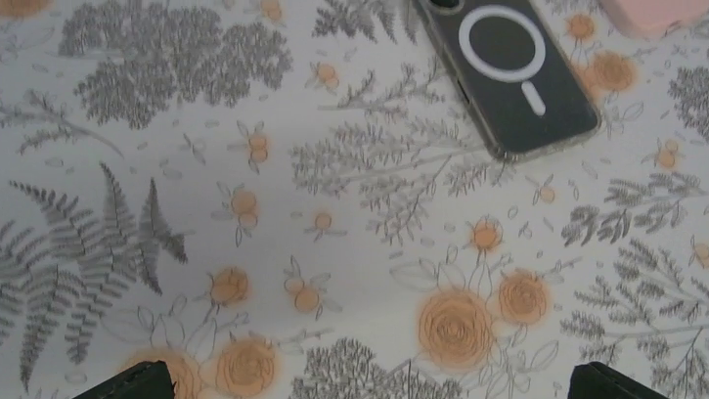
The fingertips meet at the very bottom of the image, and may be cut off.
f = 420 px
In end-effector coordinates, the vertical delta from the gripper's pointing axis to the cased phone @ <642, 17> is 8.4 cm up.
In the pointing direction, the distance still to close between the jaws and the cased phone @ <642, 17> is 25.3 cm.
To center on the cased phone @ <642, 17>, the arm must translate right.
